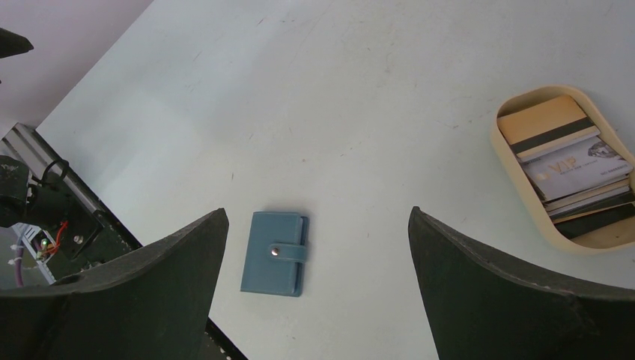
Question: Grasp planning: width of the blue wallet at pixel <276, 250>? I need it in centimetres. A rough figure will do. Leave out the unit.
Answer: 8

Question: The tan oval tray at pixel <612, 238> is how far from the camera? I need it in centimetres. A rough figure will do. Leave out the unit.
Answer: 33

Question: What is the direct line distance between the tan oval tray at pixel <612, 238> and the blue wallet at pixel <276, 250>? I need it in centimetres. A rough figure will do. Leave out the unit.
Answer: 37

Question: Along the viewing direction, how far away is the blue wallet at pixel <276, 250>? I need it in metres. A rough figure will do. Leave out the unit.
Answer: 0.41

